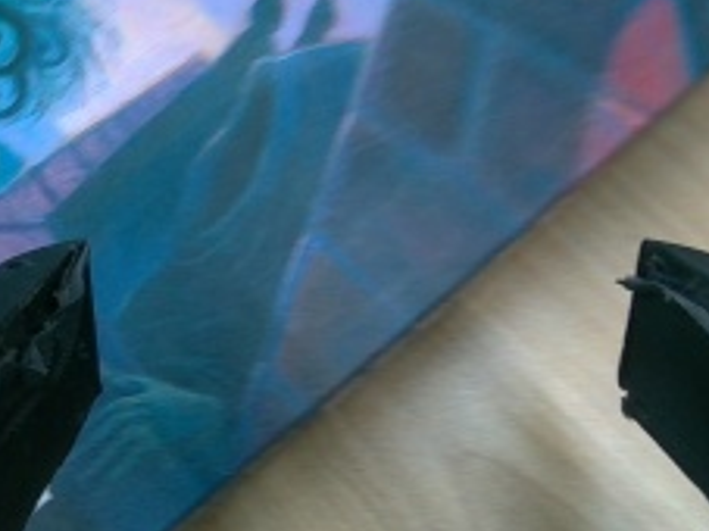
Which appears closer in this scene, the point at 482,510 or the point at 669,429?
the point at 669,429

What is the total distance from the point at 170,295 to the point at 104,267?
0.047 ft

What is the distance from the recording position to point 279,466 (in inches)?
5.40

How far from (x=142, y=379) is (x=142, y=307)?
0.042 ft

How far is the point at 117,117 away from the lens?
13.1cm

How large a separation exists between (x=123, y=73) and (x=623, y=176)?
112 millimetres

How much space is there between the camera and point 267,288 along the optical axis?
0.119 metres

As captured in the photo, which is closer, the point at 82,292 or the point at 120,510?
the point at 82,292

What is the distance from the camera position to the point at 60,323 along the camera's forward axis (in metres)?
0.081

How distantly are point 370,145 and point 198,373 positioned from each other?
5.2cm

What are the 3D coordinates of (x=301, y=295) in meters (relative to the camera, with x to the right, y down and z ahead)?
(-0.010, 0.005, 0.119)

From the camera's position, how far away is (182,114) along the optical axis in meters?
0.131

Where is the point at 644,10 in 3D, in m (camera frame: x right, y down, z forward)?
(0.056, -0.050, 0.134)

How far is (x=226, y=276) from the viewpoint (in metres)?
0.120

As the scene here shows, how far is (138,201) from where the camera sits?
12.5 centimetres

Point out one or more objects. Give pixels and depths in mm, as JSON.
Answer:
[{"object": "cover", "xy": [267, 170], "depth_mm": 126}]

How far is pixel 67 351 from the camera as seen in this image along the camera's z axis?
82mm

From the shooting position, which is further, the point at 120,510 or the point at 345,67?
the point at 345,67
